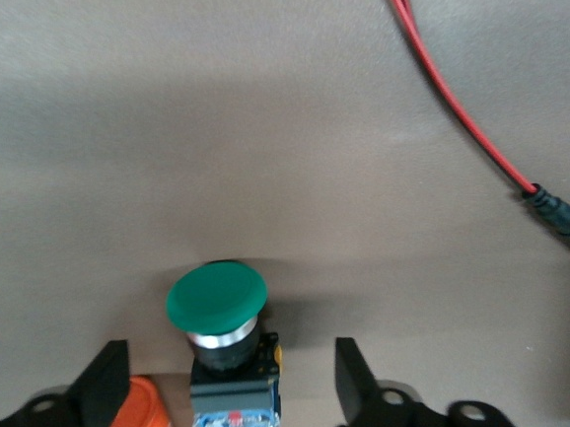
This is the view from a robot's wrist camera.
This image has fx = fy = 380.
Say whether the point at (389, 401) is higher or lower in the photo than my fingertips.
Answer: Lower.
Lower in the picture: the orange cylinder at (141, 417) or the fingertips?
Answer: The orange cylinder at (141, 417).
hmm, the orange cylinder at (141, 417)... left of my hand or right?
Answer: Left.
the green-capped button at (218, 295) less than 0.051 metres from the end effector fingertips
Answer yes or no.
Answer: Yes.
